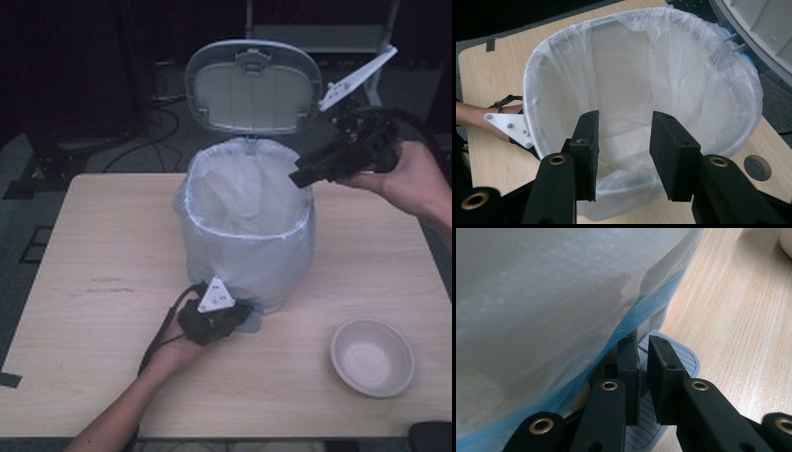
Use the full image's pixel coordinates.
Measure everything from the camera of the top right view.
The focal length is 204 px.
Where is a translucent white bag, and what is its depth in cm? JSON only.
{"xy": [641, 88], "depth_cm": 35.4}
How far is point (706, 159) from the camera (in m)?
0.070
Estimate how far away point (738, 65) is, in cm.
18.9
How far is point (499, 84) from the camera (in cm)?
48.4
